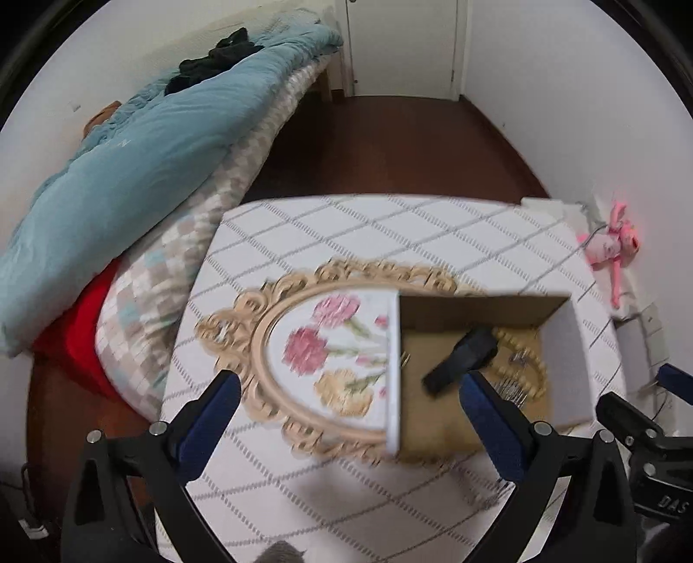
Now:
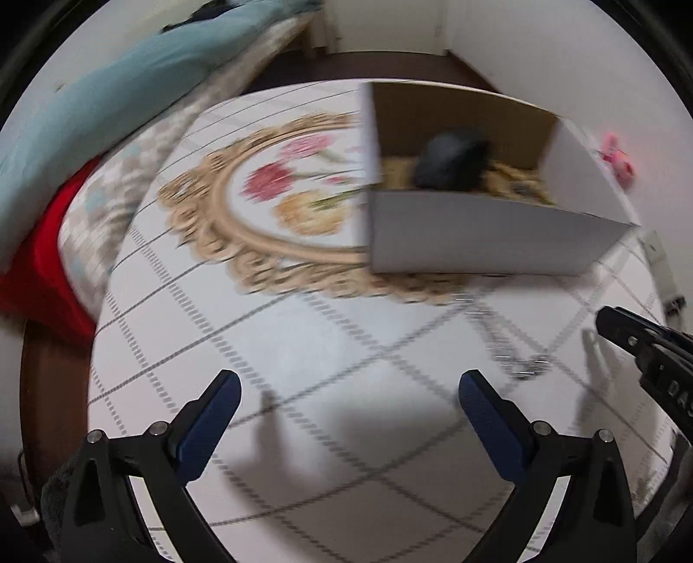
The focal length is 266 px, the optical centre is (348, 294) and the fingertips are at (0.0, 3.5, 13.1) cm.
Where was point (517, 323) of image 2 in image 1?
[488, 477]
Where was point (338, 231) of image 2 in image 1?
[365, 414]
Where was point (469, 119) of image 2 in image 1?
[481, 311]
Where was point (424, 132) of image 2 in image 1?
[441, 317]
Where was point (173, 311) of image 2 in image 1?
[239, 458]
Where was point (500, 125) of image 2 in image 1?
[506, 312]
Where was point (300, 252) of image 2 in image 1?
[336, 429]
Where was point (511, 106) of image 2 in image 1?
[518, 300]
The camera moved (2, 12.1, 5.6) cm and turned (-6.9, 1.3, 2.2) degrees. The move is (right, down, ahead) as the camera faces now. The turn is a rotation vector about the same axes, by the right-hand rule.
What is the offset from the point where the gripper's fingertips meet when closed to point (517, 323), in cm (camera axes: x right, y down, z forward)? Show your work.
Match in image 1: (488, 477)
Lens distortion: too large to triangulate
Estimated depth ≈ 14.1 cm
Right of the camera ≈ 10.5 cm
Down from the camera ≈ 1.9 cm
From the fingertips = (right, down, depth) - fingertips = (10.5, 1.9, 14.1) - (0.0, 3.5, 13.1) = (10.5, -1.6, 1.0) cm
Is that point where the fingertips would close? no
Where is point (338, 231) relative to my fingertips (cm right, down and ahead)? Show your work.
Match in image 1: (365, 414)
Lens distortion: too large to triangulate
Estimated depth ≈ 17.4 cm
Right of the camera = (x - centre x) · depth / focal length = (338 - 348) · 17.4 / 266 = -0.7 cm
Down from the camera = (y - centre y) · depth / focal length = (231 - 294) · 17.4 / 266 = -4.1 cm
From the fingertips = (right, down, depth) - fingertips = (-0.7, -4.1, 17.4) - (0.0, 3.5, 13.1) = (-0.7, -7.6, 4.3) cm
Is that point where the fingertips would close? no
